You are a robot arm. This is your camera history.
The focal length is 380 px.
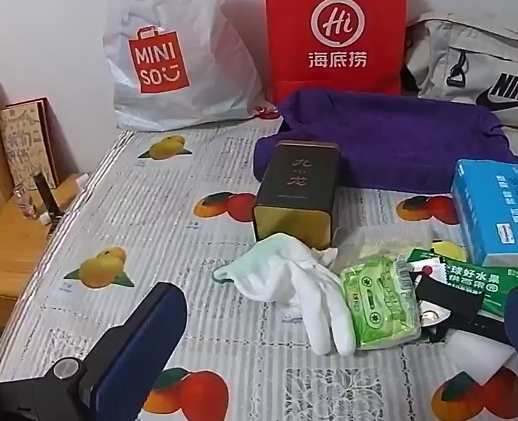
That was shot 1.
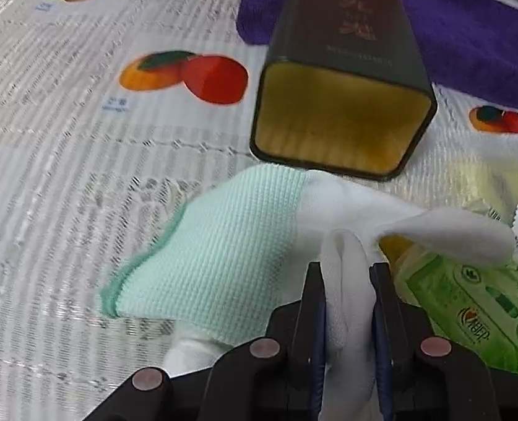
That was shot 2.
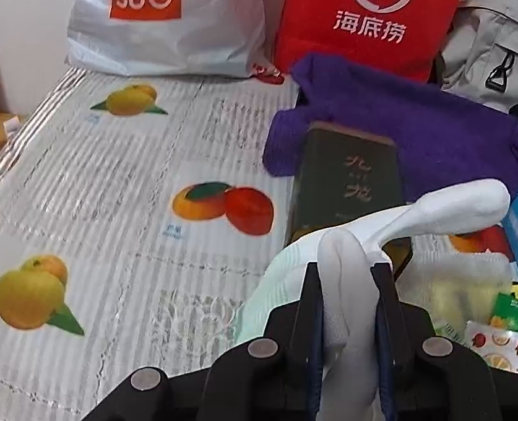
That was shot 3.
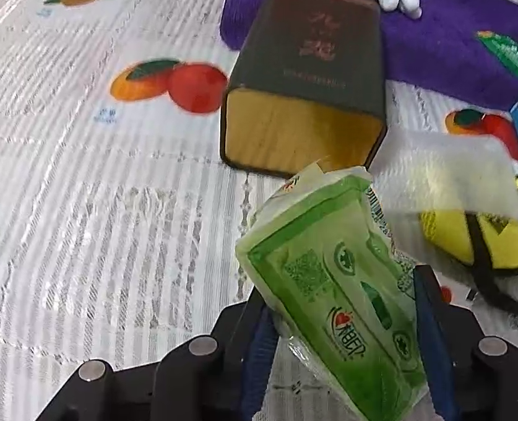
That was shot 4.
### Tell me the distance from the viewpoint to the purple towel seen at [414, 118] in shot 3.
Approx. 18.1in.

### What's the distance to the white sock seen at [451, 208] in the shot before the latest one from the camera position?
Approx. 5.5in.

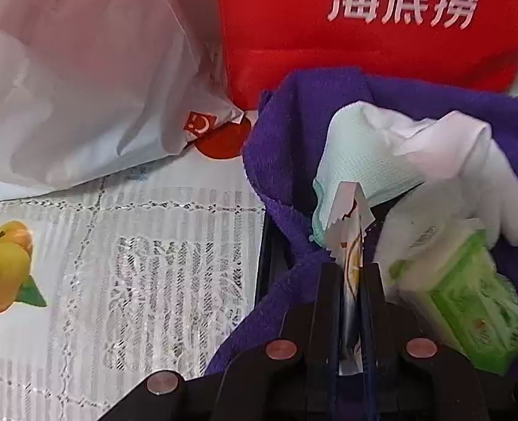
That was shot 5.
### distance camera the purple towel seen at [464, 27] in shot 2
Approx. 13.7in.

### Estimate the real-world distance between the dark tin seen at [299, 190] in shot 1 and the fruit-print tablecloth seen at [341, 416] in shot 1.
Approx. 8.5in.

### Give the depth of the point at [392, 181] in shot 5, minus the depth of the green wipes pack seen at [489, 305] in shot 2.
1.8in.

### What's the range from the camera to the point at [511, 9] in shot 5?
Approx. 7.3in.

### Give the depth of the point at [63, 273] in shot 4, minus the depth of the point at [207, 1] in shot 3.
-6.9in.

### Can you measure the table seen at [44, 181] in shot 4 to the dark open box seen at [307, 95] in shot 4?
Approx. 6.3in.

